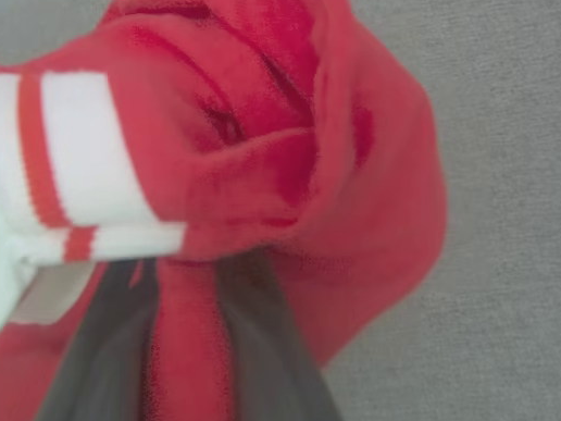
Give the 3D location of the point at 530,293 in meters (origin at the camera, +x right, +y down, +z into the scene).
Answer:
(0.109, 0.036, 0.254)

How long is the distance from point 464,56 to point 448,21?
0.078 feet

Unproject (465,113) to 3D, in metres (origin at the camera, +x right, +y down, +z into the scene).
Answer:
(0.091, -0.049, 0.279)

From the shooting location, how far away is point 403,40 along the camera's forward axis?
0.968 feet

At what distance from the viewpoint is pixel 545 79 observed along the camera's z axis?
284 mm

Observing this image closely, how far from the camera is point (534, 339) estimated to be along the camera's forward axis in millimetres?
249

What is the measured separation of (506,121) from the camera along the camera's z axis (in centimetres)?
27.7

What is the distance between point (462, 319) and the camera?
0.25m

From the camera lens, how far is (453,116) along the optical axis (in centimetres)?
27.9

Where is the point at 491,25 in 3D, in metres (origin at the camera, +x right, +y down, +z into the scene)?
(0.112, -0.100, 0.296)

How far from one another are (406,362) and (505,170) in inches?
4.07

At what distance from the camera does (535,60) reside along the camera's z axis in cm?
28.7

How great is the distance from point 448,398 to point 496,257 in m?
0.07

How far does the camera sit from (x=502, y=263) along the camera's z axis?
258 millimetres

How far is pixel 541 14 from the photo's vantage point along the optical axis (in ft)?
0.97
